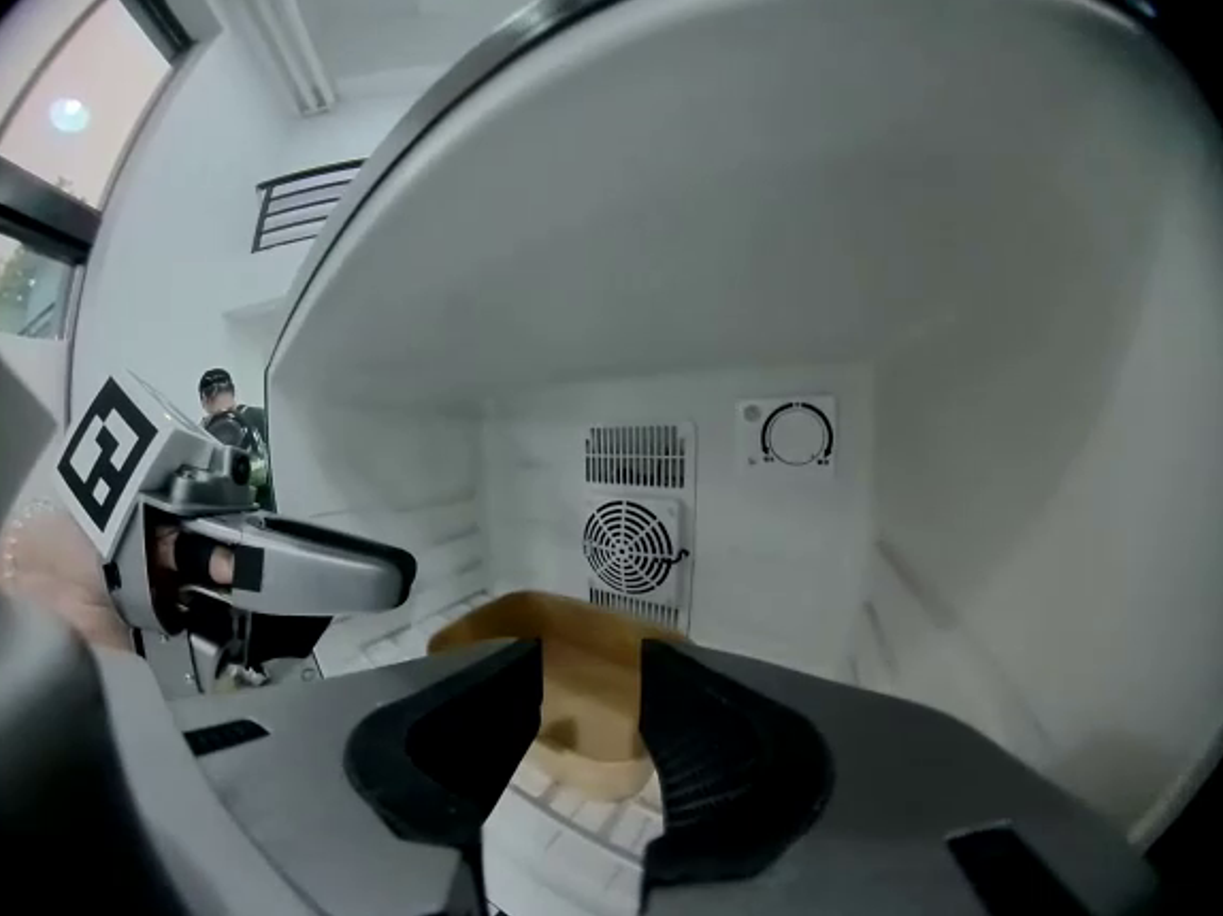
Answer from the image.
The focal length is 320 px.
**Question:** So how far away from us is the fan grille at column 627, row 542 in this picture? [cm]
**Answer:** 25.0cm.

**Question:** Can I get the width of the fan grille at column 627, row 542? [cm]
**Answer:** 7.7cm.

